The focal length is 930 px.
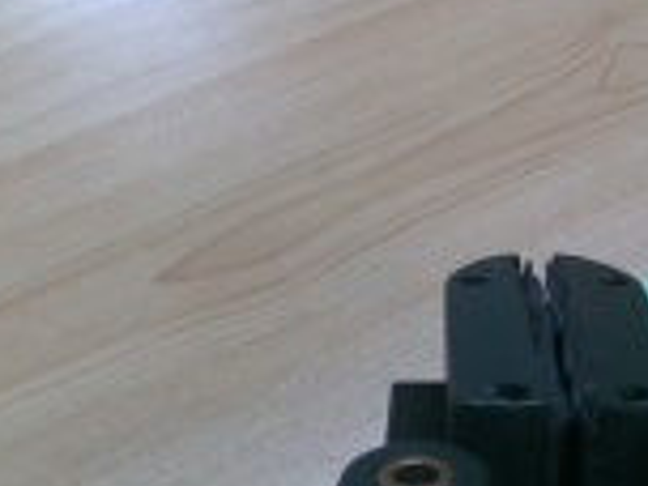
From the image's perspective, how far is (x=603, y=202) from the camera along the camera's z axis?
8.72 inches

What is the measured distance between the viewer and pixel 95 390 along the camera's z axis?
0.638 feet

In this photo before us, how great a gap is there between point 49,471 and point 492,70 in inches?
5.77

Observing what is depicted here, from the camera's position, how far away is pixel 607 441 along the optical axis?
7.9 cm

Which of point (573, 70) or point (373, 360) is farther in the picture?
point (573, 70)

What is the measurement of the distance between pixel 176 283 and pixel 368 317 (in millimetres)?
42

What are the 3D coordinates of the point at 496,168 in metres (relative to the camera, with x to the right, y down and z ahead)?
(0.043, -0.018, 0.227)

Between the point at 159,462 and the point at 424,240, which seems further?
the point at 424,240

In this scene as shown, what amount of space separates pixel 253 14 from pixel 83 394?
0.12m

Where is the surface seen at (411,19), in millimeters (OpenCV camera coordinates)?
(25, -60, 257)

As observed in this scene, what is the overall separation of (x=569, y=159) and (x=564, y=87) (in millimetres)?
25

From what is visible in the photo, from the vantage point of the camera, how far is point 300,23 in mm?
256

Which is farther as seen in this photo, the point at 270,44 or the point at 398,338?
the point at 270,44

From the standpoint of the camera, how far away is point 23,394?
0.19 meters

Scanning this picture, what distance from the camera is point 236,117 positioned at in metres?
0.24

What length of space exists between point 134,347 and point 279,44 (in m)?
0.09

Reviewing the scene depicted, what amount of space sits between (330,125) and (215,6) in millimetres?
50

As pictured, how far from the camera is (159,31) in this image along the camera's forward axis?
253mm

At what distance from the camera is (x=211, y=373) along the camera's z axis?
0.644 ft

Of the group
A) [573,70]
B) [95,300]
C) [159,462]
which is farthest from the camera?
[573,70]

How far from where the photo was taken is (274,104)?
0.784 ft

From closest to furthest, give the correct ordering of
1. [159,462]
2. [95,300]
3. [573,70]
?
[159,462]
[95,300]
[573,70]

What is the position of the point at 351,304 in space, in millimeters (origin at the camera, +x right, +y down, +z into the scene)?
(7, 14, 206)
